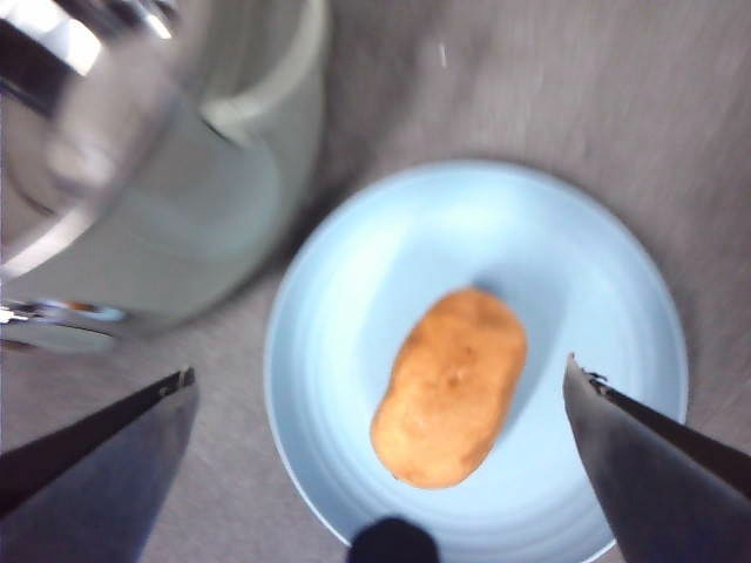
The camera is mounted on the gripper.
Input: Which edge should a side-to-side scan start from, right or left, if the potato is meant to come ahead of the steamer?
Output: right
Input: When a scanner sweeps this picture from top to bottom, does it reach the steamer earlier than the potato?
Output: yes
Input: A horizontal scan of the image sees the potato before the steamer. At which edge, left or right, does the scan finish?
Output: left
